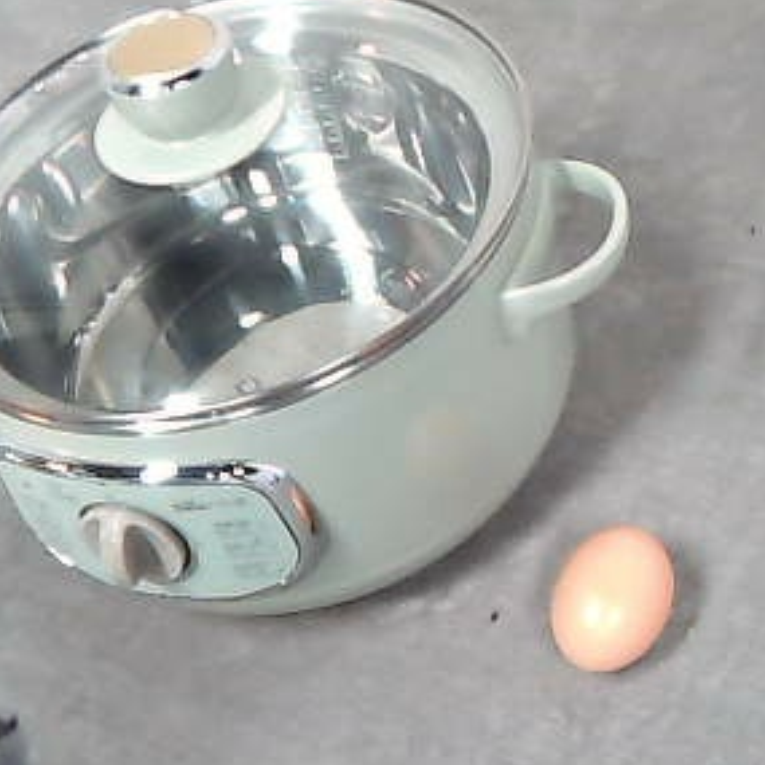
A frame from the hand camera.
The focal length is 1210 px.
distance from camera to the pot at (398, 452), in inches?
16.5
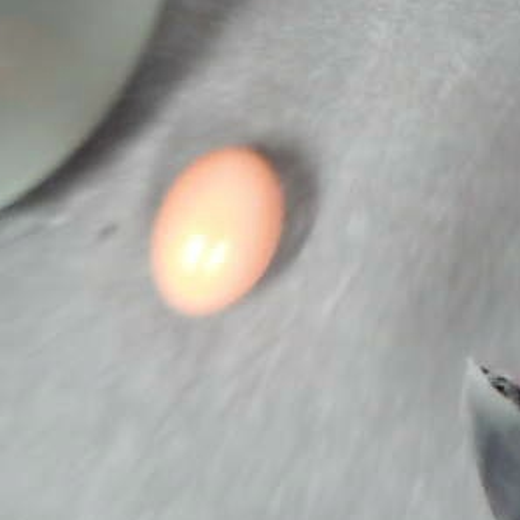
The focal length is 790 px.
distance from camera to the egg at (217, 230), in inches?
10.3
